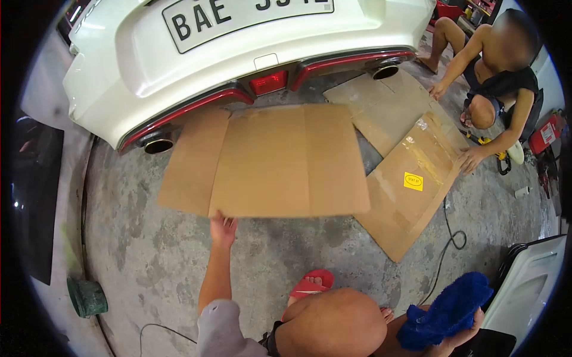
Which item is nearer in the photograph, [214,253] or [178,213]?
[214,253]

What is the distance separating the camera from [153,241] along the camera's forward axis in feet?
2.118

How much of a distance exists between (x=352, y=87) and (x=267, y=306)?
1073 mm

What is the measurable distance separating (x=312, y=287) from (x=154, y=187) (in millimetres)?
868

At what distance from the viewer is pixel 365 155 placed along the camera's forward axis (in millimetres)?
720

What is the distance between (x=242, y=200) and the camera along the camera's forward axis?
58.8cm

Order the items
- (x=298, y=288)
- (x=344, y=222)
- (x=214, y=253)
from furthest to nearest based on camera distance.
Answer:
(x=344, y=222) > (x=298, y=288) > (x=214, y=253)

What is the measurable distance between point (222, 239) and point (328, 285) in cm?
38.3

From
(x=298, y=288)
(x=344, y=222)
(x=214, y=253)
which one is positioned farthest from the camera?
(x=344, y=222)

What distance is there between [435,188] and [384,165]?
28.3 centimetres

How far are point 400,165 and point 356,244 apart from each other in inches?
14.75

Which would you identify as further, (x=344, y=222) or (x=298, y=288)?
(x=344, y=222)

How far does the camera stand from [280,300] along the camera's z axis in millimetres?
562

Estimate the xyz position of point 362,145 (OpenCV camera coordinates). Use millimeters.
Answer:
(286, -137, 732)

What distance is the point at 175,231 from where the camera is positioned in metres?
0.660

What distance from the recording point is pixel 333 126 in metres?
0.717

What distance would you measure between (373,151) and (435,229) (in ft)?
1.510

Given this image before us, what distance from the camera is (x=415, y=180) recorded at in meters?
0.657

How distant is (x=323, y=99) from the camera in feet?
2.695

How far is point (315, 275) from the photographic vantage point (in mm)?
557

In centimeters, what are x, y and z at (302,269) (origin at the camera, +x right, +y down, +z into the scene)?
(2.7, 32.9, 60.0)

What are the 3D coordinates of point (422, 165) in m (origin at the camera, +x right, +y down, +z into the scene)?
(0.565, -0.055, 0.664)
